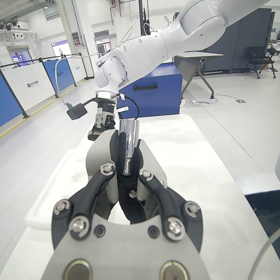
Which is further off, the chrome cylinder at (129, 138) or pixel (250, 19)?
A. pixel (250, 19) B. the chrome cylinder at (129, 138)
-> A.
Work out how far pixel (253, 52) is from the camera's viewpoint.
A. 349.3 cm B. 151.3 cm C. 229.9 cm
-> A.
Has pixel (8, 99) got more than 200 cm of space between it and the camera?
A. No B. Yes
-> B.
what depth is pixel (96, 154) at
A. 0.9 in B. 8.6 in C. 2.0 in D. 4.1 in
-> D.
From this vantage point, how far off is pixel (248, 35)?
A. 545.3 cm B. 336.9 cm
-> B.
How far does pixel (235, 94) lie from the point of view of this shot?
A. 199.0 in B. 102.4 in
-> B.
